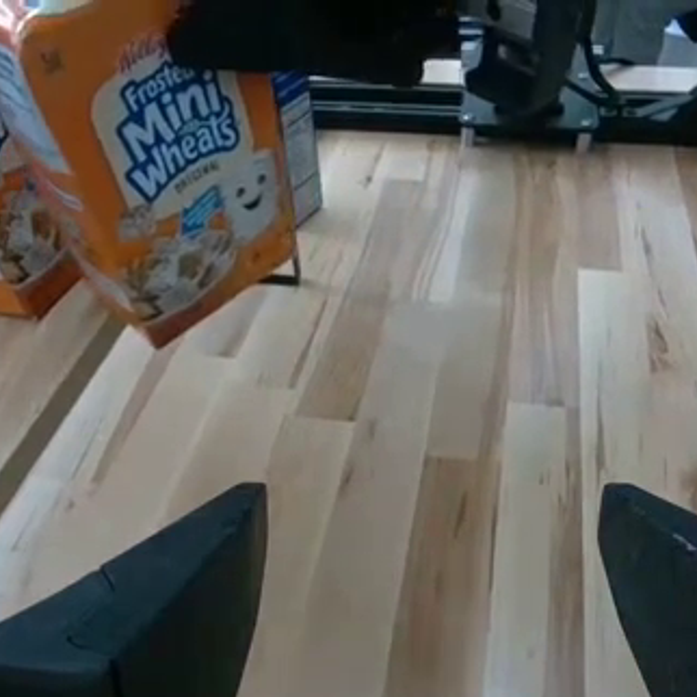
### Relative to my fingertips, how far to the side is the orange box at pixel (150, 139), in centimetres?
left 7.9 cm

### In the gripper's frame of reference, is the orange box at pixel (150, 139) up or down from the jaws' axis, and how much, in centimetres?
up 5.6 cm

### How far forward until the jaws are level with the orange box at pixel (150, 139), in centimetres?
12.5 cm

